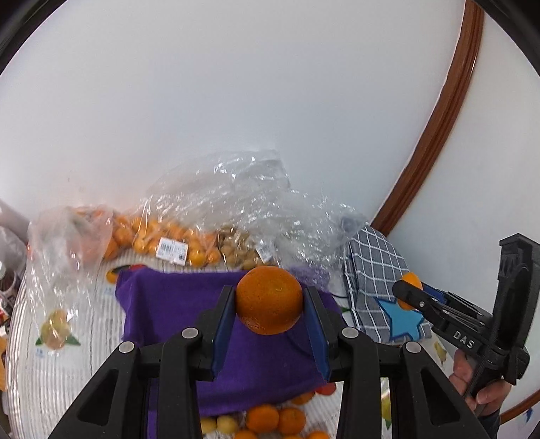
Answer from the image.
The camera is separated from the spot at (236, 365) by 24.5 cm.
The depth at the spot at (164, 196) is 37.0 cm.
Seen from the camera, the spot at (167, 137) lies at a depth of 33.4 cm.
Measured from the camera, the spot at (275, 124) is 39.2 cm away.
